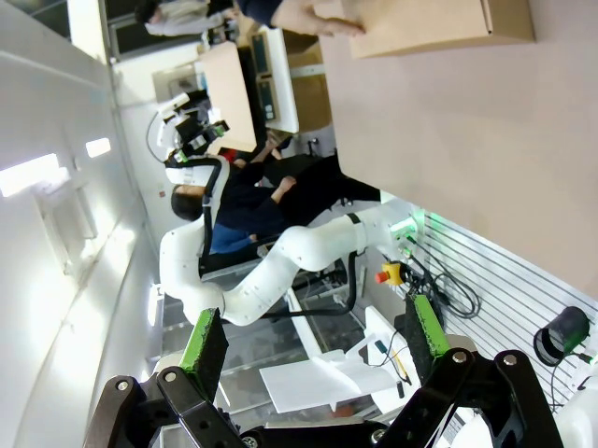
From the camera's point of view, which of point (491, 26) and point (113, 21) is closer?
point (491, 26)

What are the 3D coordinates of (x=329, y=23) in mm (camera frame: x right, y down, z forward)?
(51, -356, 506)

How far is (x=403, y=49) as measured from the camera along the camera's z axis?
1.488 ft

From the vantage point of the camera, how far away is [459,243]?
803 mm

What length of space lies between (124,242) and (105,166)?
1032mm

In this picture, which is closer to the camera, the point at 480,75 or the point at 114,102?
the point at 480,75

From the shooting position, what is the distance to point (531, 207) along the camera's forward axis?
1.388 ft

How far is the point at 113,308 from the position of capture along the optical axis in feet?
9.825

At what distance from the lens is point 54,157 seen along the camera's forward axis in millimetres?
2377

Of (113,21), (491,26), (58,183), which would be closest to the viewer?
(491,26)

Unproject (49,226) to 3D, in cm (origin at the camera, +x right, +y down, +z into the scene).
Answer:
(-191.8, -3.6, 211.2)

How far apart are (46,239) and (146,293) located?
250.9cm

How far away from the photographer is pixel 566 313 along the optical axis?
485 mm

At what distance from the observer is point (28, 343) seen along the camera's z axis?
148.5cm

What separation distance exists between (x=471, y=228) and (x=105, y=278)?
11.104ft

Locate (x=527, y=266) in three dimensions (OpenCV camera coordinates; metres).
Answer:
(0.479, 0.074, 0.599)

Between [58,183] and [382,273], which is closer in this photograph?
[382,273]

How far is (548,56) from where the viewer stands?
1.008 feet

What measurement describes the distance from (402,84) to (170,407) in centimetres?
70.0

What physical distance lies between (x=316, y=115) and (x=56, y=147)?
240.1 cm

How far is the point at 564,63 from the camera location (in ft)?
0.944

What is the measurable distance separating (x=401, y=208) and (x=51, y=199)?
264.5 centimetres

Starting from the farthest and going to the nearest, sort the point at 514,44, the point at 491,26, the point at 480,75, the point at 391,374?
the point at 391,374 > the point at 480,75 > the point at 514,44 > the point at 491,26
